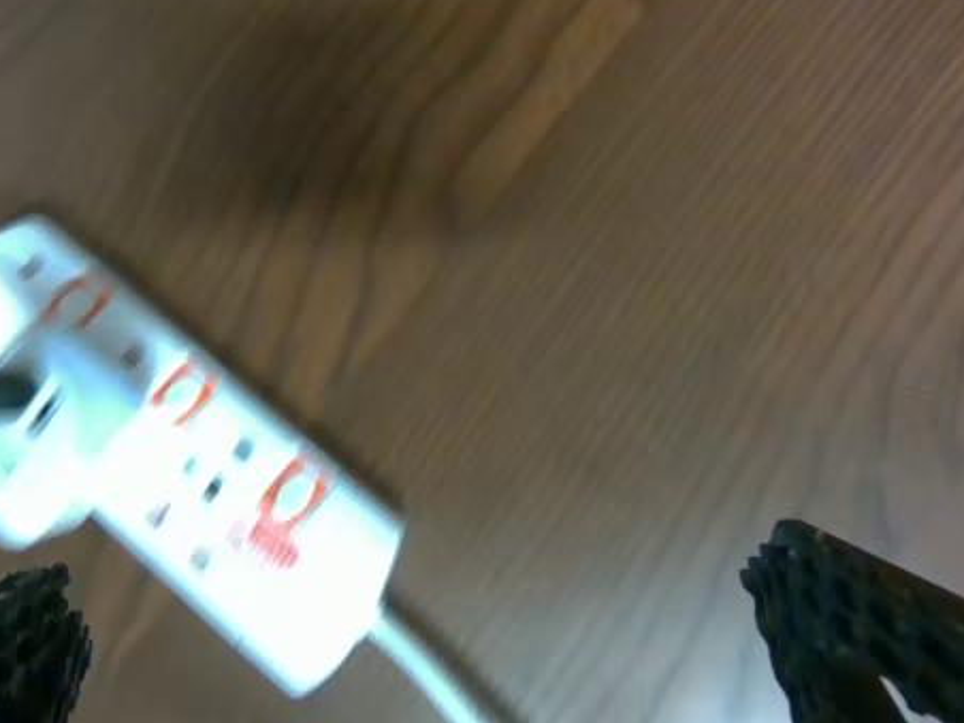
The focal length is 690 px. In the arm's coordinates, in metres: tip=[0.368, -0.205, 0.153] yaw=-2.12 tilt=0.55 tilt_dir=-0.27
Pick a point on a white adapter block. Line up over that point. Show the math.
White adapter block: at (148, 446)
Where the gripper would land: (462, 495)
Gap right in the picture ~ -0.110 m
Gap up in the picture ~ 0.016 m
Picture right, in the arm's axes = (cos(yaw), sin(yaw)) = (cos(-2.12), sin(-2.12)) = (-0.522, -0.853)
Picture up, in the arm's axes = (-sin(yaw), cos(yaw)) = (0.853, -0.522)
Move = gap right * picture right + gap up * picture up = -0.110 * (-0.522, -0.853) + 0.016 * (0.853, -0.522) = (0.071, 0.085) m
Target = tip + move = (0.368, -0.205) + (0.071, 0.085) = (0.439, -0.120) m
Length of the move = sqrt(0.071**2 + 0.085**2) = 0.111 m
Lined up to begin with (within 0.02 m)? 0.111 >= 0.02, so no
